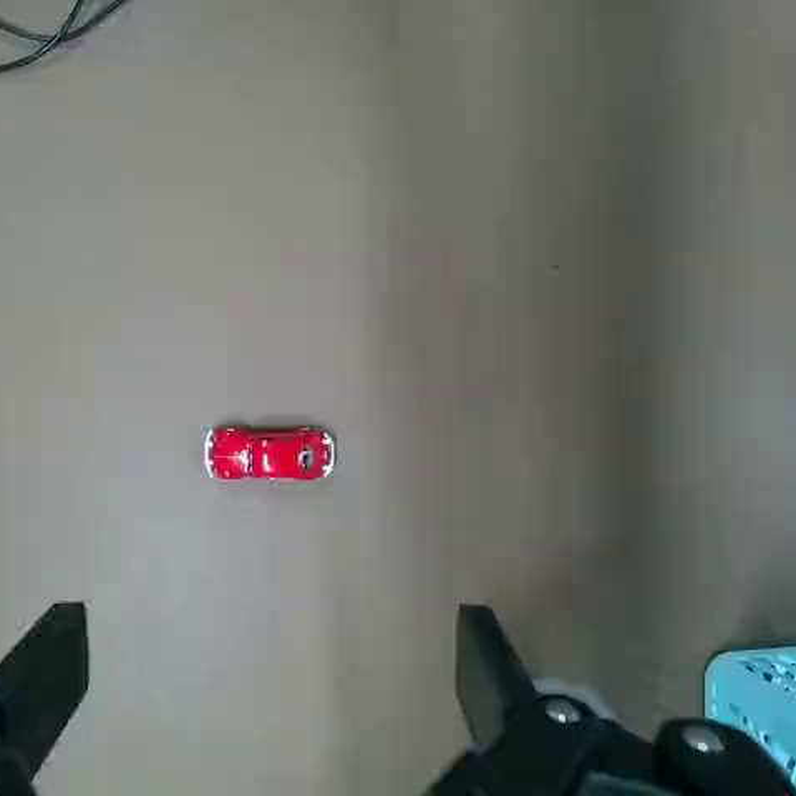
[request] Would the gripper still be short of the red toy car after advancing 24 inches in the direction it points? Return a boolean.
[reply] false
